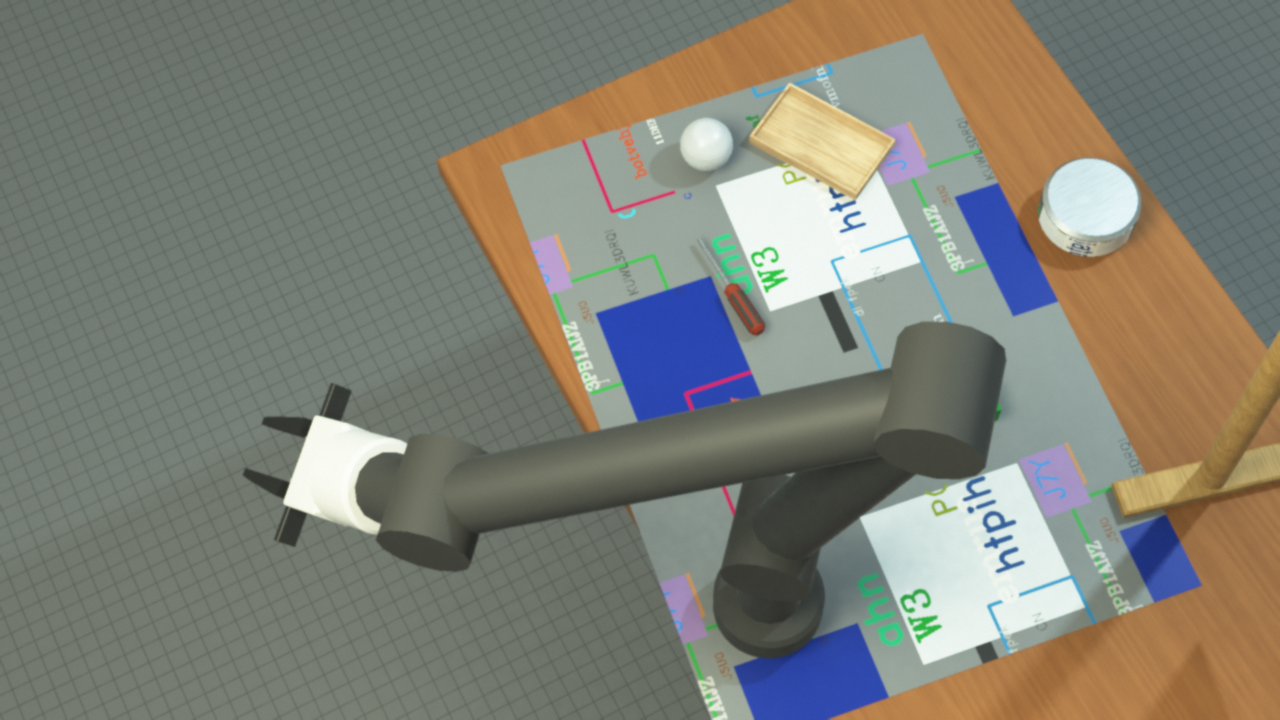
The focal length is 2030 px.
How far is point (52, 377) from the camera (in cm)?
259.2
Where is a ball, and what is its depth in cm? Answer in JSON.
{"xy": [706, 144], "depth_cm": 178.3}
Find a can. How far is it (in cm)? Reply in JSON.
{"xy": [1089, 207], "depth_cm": 175.9}
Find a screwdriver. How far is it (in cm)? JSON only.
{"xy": [738, 299], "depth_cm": 174.8}
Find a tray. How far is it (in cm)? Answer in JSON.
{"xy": [822, 141], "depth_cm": 183.0}
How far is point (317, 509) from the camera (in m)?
1.484
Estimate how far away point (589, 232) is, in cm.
179.6
